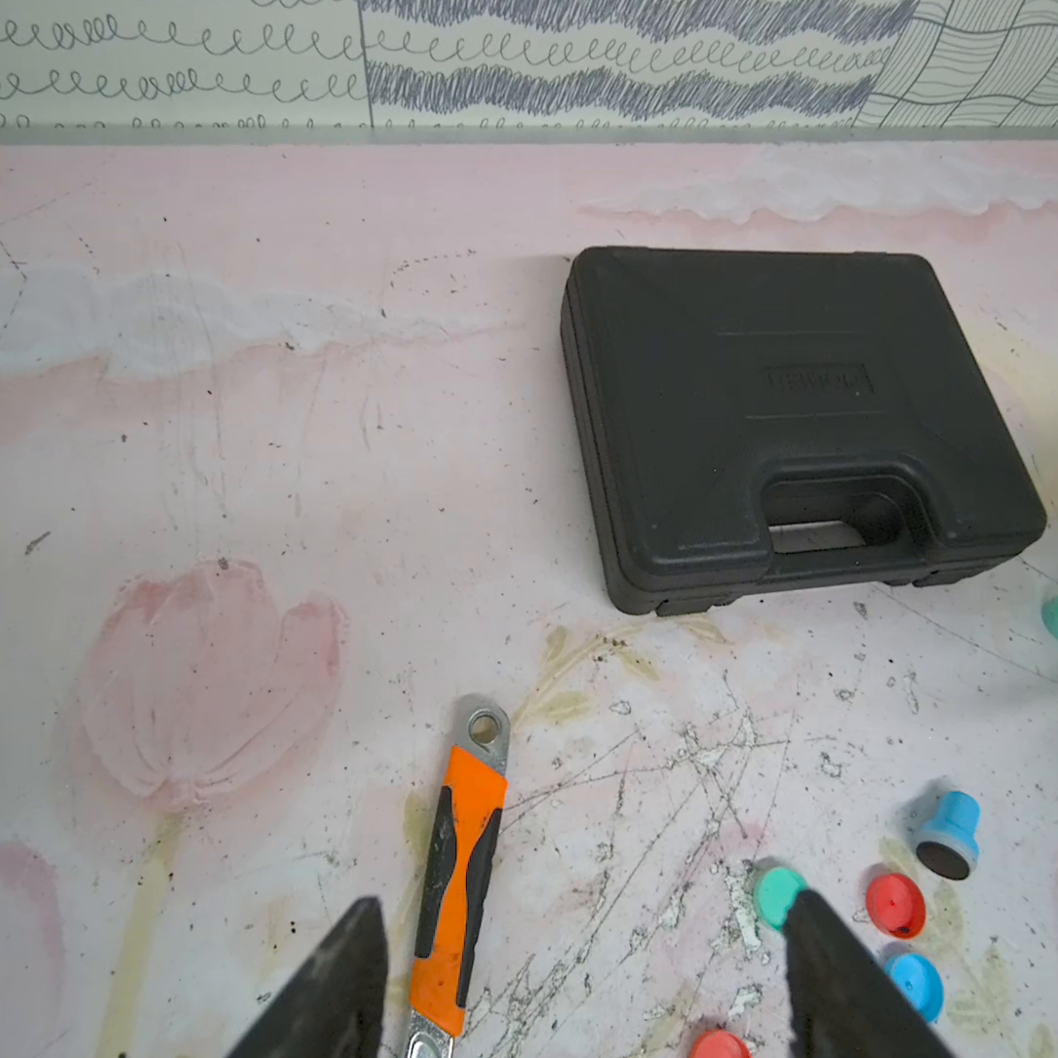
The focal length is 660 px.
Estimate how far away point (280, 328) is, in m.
0.377
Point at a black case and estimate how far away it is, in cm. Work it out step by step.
Position in the image: (779, 392)
Opposite edges: (783, 252), (821, 585)
Apparent size = sqrt((821 - 783)^2 + (585 - 252)^2) = 335 px
Actual size: about 18.4 cm
Distance = focal length * actual size / apparent size = 660 * 18.4 / 335 = 36.3 cm
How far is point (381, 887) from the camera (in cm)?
27.9
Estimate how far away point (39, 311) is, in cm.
35.3
